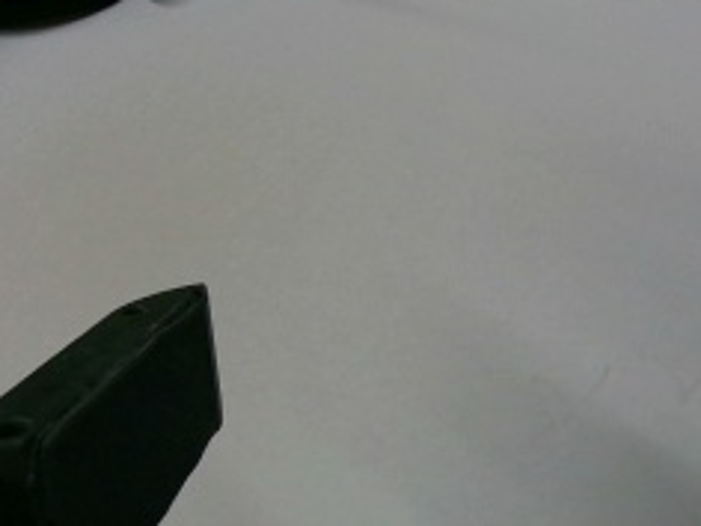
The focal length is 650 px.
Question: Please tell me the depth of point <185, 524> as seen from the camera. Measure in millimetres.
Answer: about 162 mm

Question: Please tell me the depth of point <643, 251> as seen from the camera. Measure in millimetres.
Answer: about 164 mm

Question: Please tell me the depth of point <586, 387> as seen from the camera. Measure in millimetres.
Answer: about 146 mm

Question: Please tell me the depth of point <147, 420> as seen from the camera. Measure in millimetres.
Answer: about 77 mm

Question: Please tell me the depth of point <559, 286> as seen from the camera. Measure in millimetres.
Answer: about 167 mm

